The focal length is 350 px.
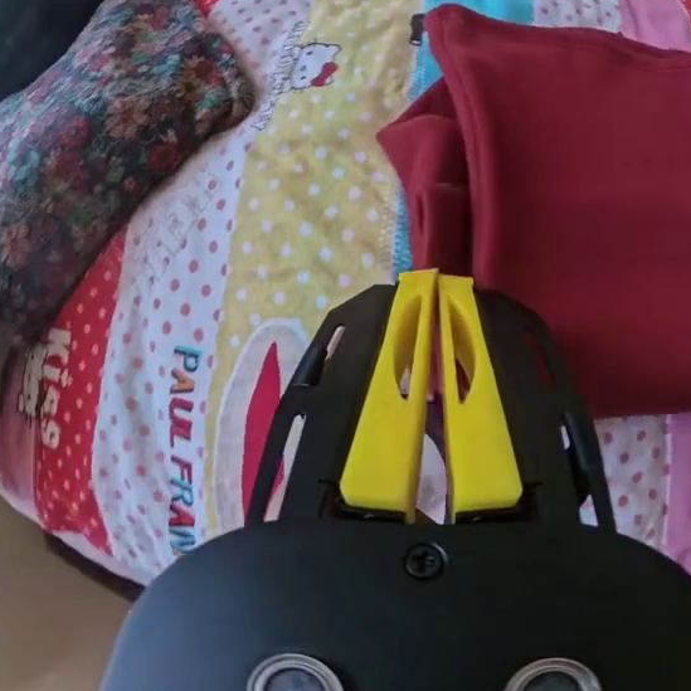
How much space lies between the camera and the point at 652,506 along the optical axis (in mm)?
168

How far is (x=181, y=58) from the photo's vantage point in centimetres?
21.9

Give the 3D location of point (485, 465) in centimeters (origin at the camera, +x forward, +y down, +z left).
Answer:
(6.7, 2.5, -2.7)

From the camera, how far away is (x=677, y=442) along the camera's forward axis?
168 mm

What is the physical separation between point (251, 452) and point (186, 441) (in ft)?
0.16

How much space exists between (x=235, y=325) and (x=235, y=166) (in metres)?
0.11

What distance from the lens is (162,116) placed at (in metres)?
0.22

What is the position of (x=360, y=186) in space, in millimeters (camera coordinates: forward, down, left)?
(213, -100, -6)

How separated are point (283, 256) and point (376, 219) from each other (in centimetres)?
6.3

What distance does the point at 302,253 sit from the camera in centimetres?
21.8

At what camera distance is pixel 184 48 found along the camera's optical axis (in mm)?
221

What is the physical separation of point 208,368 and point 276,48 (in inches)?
10.16

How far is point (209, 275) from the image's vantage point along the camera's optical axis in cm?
23.4

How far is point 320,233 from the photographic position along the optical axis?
0.22 metres

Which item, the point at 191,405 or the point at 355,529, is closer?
the point at 355,529

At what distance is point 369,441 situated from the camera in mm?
76

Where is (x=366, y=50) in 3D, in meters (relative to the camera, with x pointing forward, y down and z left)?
(0.216, -0.225, -0.003)

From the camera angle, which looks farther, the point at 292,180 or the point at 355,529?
the point at 292,180

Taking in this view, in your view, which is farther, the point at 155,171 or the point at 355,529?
the point at 155,171

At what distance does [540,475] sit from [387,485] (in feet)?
0.10
